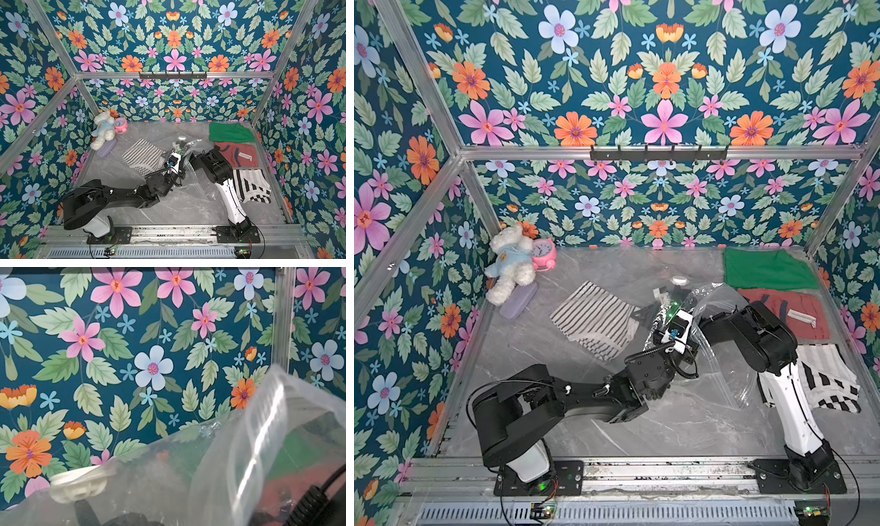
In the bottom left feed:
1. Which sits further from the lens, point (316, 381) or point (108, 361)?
point (316, 381)
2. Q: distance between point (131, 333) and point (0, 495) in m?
0.346
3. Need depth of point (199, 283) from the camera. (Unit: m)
0.592
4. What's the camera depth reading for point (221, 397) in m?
0.688
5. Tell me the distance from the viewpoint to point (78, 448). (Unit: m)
0.576
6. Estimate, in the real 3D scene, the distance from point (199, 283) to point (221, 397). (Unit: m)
0.246
